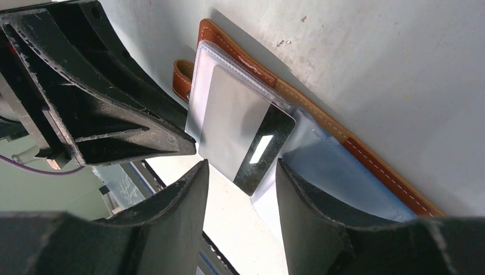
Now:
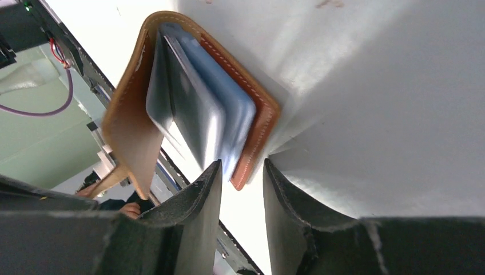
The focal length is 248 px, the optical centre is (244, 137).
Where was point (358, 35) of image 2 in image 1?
[304, 58]
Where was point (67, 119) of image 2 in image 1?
[78, 188]
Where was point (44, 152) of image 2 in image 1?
hidden
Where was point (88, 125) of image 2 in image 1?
[101, 189]
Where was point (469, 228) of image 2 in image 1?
on the gripper
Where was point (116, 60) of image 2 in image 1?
hidden
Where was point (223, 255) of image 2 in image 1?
out of view
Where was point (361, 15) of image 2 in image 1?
[303, 46]
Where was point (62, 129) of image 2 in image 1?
[72, 199]
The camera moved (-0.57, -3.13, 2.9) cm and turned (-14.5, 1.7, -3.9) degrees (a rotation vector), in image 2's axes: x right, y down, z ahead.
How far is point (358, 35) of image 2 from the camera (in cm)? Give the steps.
Match in image 1: (304, 58)
Lens distortion: small
Corrected for the turn = (304, 58) rotated by (14.5, -1.7, 3.9) degrees = (311, -13)
Disparity in y = -13 - 35 = -48 px
Pixels from centre = -13 - 137 = -150 px
Depth = (focal length · move down - pixels from centre · move ahead) / disparity = (248 · (-3.13) - (-150) · 2.9) / (-48) = (-776.24 - (-435)) / (-48) = -341.24 / (-48) = 7.1 cm
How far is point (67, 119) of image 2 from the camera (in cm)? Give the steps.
Match in image 1: (78, 188)
Lens distortion: small
Corrected for the turn = (78, 188) rotated by (14.5, -1.7, 3.9) degrees = (69, 113)
Disparity in y = 113 - 119 = -6 px, too small to triangulate
Depth by eye ≈ 144.8 cm
